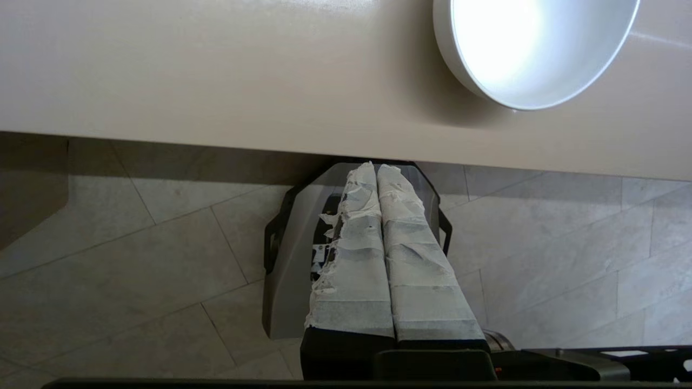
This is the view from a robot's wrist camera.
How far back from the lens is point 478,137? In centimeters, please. I'd estimate 27.5 cm.
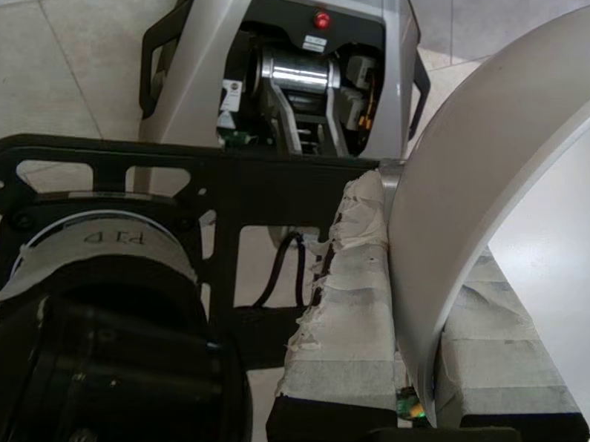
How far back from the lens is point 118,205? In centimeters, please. I'd estimate 26.8 cm.
